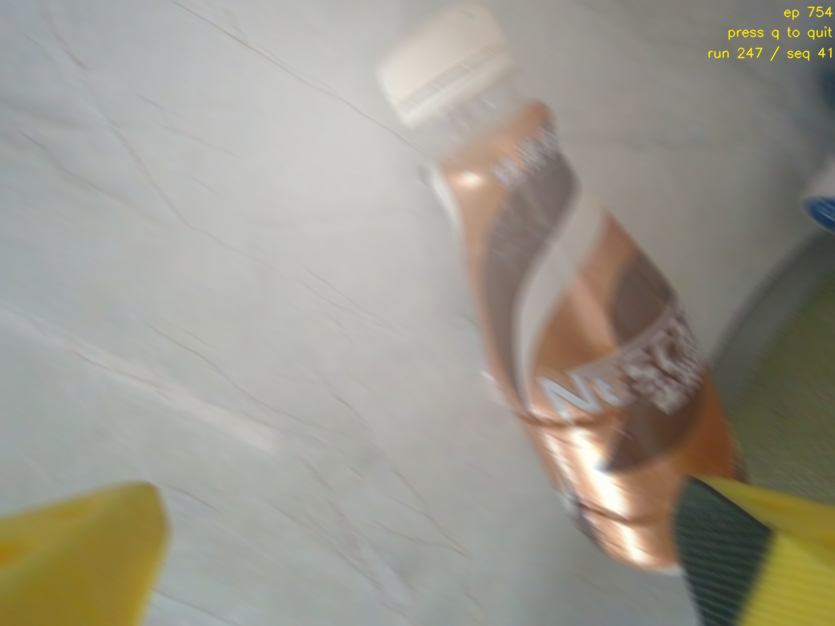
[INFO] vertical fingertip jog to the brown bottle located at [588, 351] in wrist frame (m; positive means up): 0.008
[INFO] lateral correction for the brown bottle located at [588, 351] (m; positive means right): 0.042
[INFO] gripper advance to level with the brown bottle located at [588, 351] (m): 0.042
